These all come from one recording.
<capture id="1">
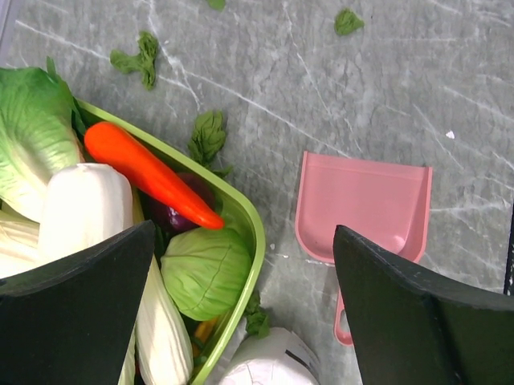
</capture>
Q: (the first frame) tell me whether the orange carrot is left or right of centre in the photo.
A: left
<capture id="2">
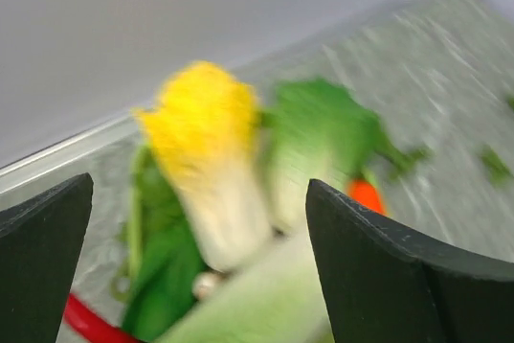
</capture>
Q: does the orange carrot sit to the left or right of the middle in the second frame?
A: right
